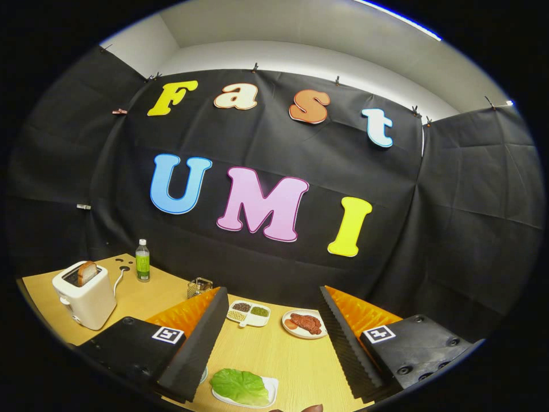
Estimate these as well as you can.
Operator: How much is the distance from point [399, 131] to the green-labelled bottle at pixel [142, 260]?
Robot: 145.1 centimeters
Operator: How far is the green-labelled bottle at pixel [142, 260] from me, looking through this camera?
Robot: 59.4 centimeters
Operator: Quick one: depth of point [286, 96]?
Robot: 80.4 centimeters
